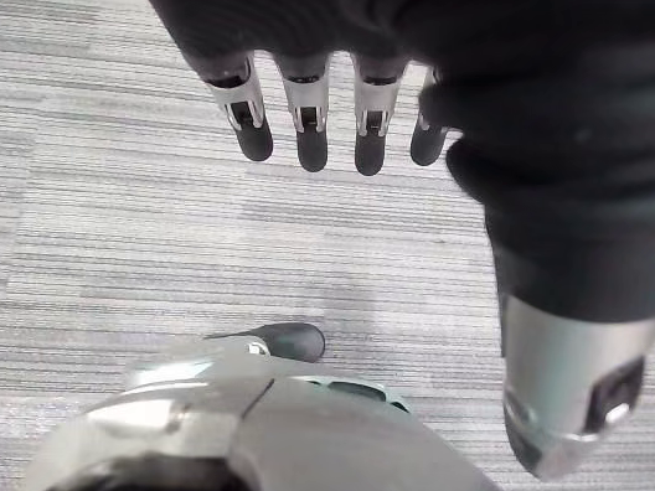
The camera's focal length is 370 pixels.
Operator: From where this photo was taken, how far away is the surface at (x=120, y=325)? Answer in a sentence.
Robot: It's 0.567 m away.
Operator: What is the Euclidean distance between the surface at (x=104, y=443) and the surface at (x=92, y=325)? Tell me briefly.
Robot: Roughly 0.486 m.
Operator: Which is closer: the surface at (x=551, y=396), the surface at (x=345, y=190)? Tell me briefly.
Robot: The surface at (x=551, y=396).
Operator: Determine whether the surface at (x=92, y=325) or the surface at (x=225, y=470) is closer to the camera. Answer in a sentence.
Robot: The surface at (x=225, y=470) is the nearer one.
Operator: the surface at (x=104, y=443) or the surface at (x=147, y=300) nearer to camera
Tell me briefly.
Robot: Going with the surface at (x=104, y=443).
Operator: Judging from the image, how far is the surface at (x=225, y=470) from the surface at (x=147, y=300)? Tell me briefly.
Robot: Roughly 0.501 m.
Operator: Give an estimate of the distance between the surface at (x=345, y=190) and the surface at (x=551, y=396). Answer in a sentence.
Robot: It's about 0.557 m.
